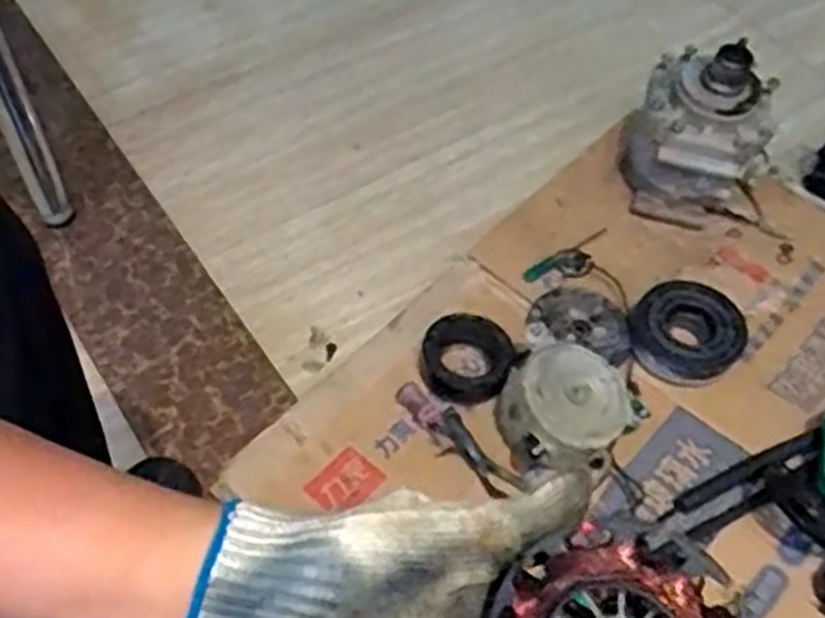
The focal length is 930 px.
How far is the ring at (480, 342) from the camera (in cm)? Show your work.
Endpoints: (419, 359), (518, 359)
Physical span ≈ 9.6 cm
Span in pixels = 518 − 419 = 99 px
Depth = focal length × physical span ÷ span in pixels = 930 × 9.6 ÷ 99 = 90.2 cm
